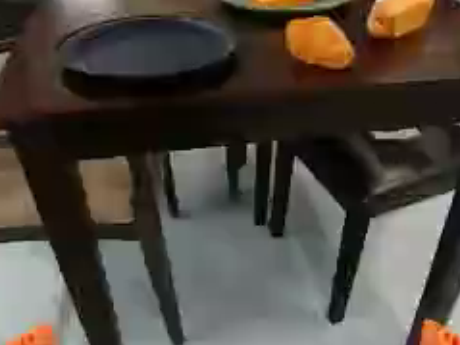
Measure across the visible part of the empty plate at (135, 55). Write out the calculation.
Actual span: about 23.2 cm
Edges: (60, 59), (235, 51)
Span in the image = sqrt((235 - 60)^2 + (59 - 51)^2) = 175 px
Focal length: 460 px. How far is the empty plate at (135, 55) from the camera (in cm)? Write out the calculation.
Depth = focal length * actual span / span in the image = 460 * 23.2 / 175 = 61.0 cm
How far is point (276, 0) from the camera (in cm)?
80.8
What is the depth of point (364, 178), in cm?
95.2
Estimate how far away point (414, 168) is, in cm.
98.2
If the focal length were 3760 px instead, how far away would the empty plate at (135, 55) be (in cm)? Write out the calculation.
Depth = focal length * actual span / span in the image = 3760 * 23.2 / 175 = 498.5 cm
